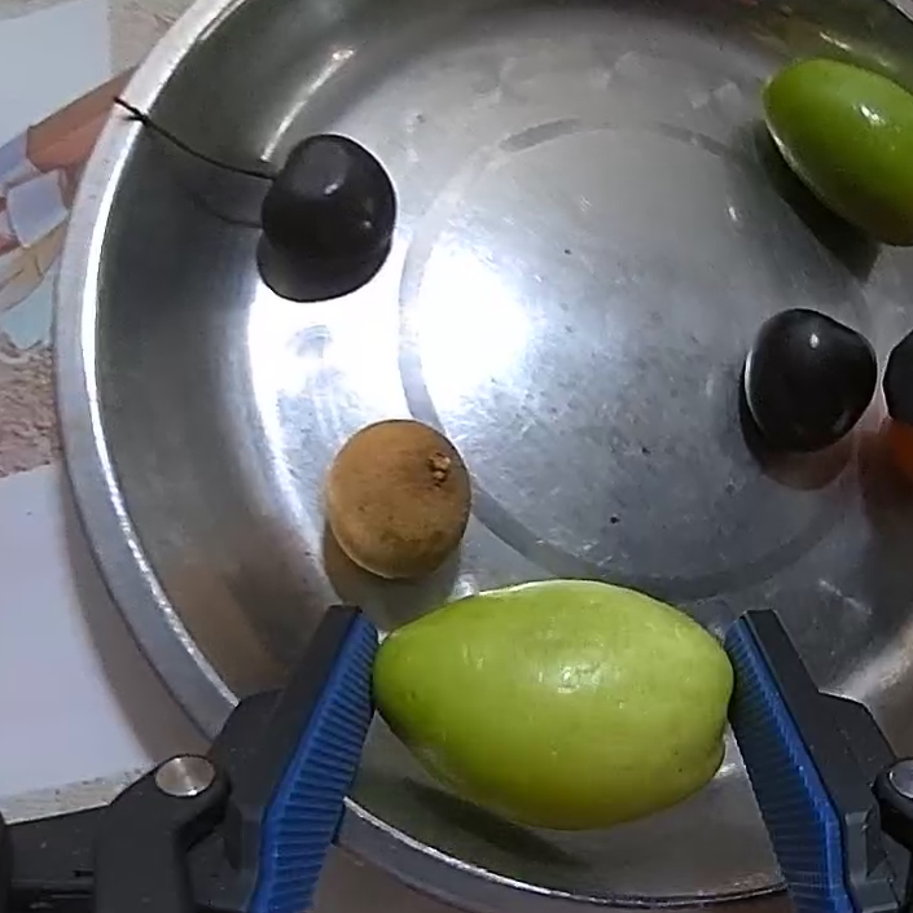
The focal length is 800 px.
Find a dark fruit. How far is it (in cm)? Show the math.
Pixel: (812, 374)
Edges: (772, 451), (837, 321)
Apparent span = √((837 - 772)² + (451 - 321)²) = 145 px
Actual span ≈ 3.1 cm
Depth = focal length × actual span / apparent span = 800 × 3.1 / 145 = 17.1 cm
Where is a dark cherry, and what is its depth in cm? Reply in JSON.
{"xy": [330, 205], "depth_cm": 14.8}
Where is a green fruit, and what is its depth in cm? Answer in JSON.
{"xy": [553, 702], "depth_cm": 10.0}
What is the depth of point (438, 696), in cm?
10.4
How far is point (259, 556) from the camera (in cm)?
13.4
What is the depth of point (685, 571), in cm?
16.2
